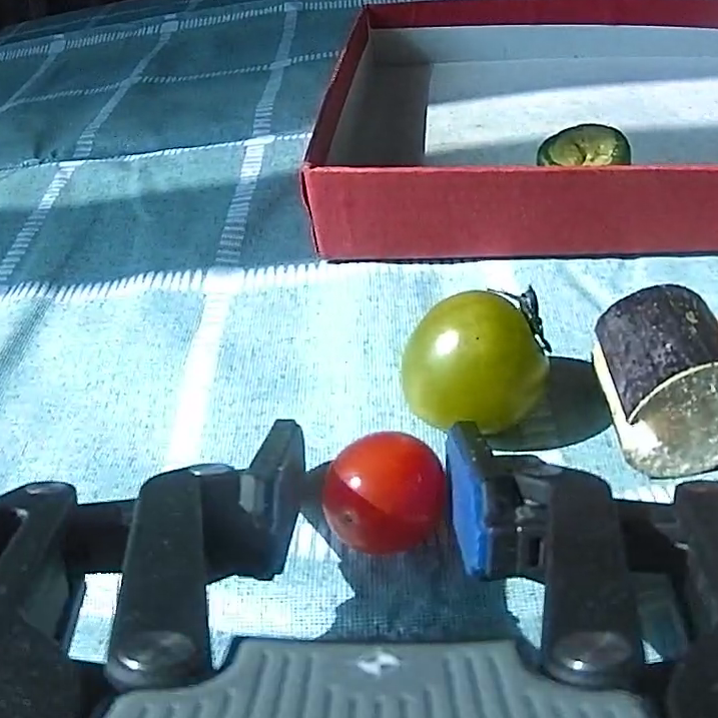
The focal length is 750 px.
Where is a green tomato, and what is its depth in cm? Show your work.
Location: (473, 360)
Opposite edges: (402, 362), (548, 362)
Span in pixels = 548 - 402 = 146 px
Physical span ≈ 3.4 cm
Distance = focal length × physical span / span in pixels = 750 × 3.4 / 146 = 17.5 cm
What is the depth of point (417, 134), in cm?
31.6
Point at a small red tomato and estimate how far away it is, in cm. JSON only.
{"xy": [384, 499], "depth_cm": 13.3}
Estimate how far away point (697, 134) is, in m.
0.297
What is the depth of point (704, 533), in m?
0.078
